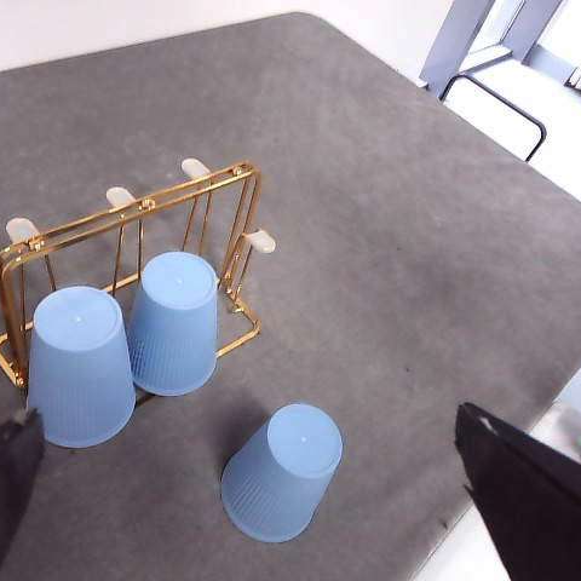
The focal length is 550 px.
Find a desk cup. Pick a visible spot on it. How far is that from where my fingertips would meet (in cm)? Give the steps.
Where the fingertips would meet: pixel (255, 422), depth ≈ 12.3 cm
Desk cup: pixel (280, 472), depth ≈ 37.6 cm
Ahead = object depth − fingertip depth = 37.6 − 12.3 = 25.3 cm
Right of the fingertips ≈ 1.9 cm
Down from the fingertips ≈ 9.5 cm
Distance = √(ahead² + right² + down²) = √(25.3² + 1.9² + 9.5²) = 27.1 cm
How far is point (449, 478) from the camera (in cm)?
52.6
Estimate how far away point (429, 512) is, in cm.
49.9
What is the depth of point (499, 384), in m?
0.613
